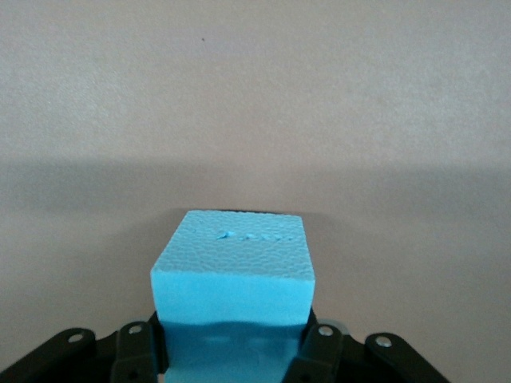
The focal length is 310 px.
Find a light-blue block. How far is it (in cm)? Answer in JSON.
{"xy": [233, 273], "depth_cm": 10.8}
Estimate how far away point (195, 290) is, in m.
0.11
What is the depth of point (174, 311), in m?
0.11
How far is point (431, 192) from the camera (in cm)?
18.2
